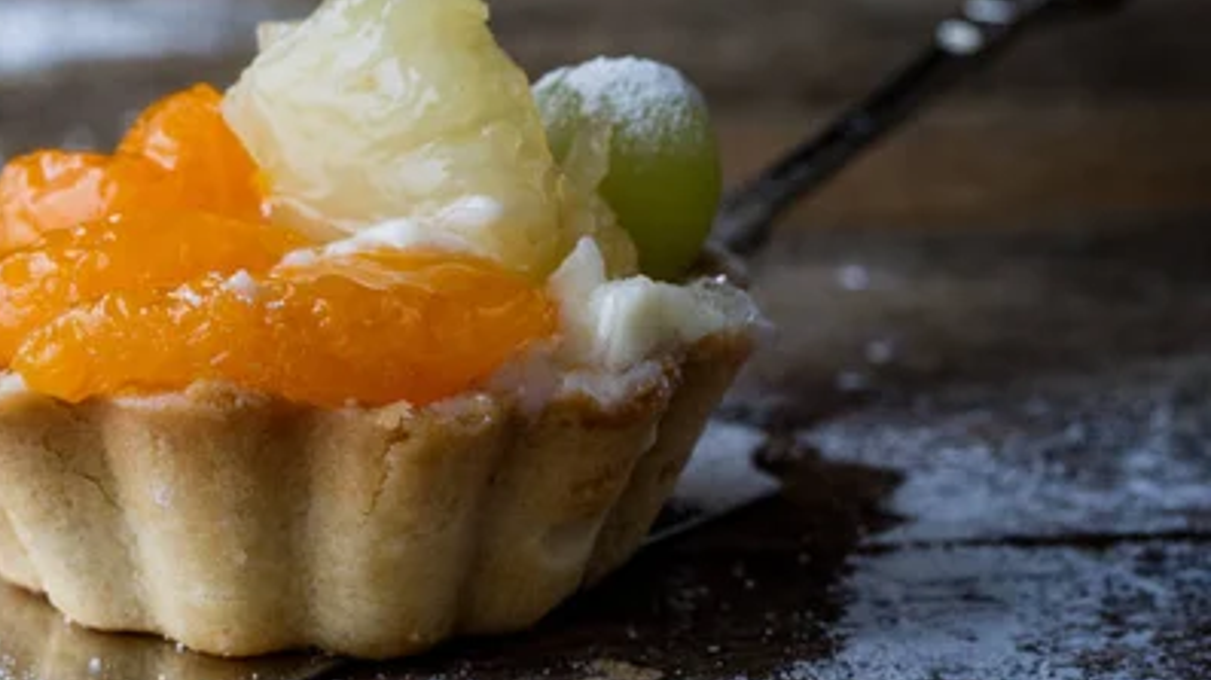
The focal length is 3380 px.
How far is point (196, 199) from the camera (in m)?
0.29
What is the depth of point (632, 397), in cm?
27.8
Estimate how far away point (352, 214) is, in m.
0.28
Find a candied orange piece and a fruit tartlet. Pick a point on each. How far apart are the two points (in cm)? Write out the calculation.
Candied orange piece: pixel (297, 333), depth ≈ 27.0 cm
Fruit tartlet: pixel (334, 336), depth ≈ 27.0 cm
Gap across the image ≈ 0.3 cm
Depth gap = 27.0 − 27.0 = 0.0 cm
Straight-line distance = √(gap across the image² + depth gap²) = √(0.3² + 0.0²) = 0.3 cm
